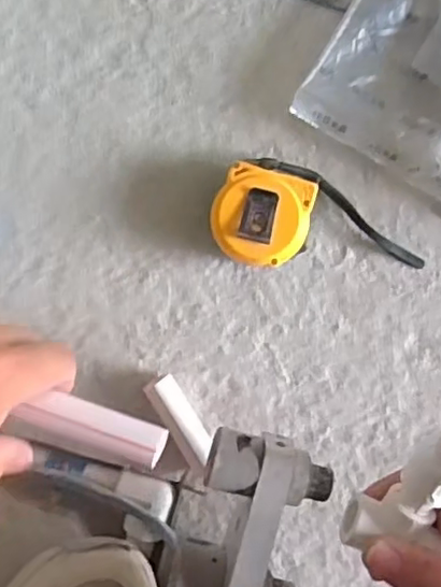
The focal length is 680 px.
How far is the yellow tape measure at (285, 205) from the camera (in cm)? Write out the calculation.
Endpoints: (225, 255), (420, 257)
Actual span ≈ 13.2 cm
Apparent span = √((420 - 225)² + (257 - 255)²) = 195 px
Distance = focal length × actual span / apparent span = 680 × 13.2 / 195 = 46.0 cm
